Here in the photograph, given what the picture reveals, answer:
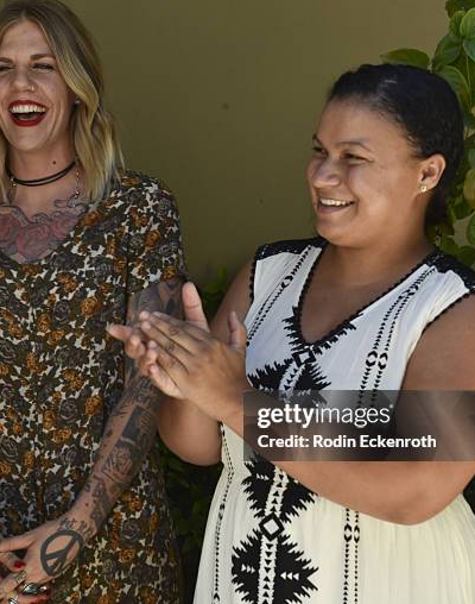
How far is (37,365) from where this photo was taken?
96.4 inches

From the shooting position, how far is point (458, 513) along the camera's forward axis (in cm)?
215

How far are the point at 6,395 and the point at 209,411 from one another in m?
0.69

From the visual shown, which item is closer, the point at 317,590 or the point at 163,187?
the point at 317,590

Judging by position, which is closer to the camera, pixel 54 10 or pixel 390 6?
pixel 54 10

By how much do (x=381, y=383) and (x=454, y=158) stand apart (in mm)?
471

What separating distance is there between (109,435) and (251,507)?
1.41ft

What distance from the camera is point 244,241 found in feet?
13.1

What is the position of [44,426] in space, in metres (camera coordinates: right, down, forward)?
(-0.40, 0.26, 2.44)

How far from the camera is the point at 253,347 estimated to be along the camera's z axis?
223cm

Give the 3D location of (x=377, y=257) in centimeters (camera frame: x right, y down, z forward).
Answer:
(26, -8, 219)

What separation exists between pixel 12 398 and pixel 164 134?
5.58ft

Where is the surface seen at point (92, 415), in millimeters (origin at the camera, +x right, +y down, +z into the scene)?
(-300, 234, 2452)

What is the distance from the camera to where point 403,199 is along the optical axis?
2.13m

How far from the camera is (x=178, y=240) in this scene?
2.54 metres

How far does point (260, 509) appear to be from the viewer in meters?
2.12

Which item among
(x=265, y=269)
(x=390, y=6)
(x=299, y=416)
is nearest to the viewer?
(x=299, y=416)

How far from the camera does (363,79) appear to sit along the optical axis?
217 centimetres

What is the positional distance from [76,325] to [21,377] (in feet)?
0.52

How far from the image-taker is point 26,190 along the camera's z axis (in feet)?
8.56

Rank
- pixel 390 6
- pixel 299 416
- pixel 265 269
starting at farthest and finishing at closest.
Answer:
pixel 390 6, pixel 265 269, pixel 299 416

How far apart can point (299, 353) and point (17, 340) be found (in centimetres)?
65

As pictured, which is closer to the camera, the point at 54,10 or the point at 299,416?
the point at 299,416
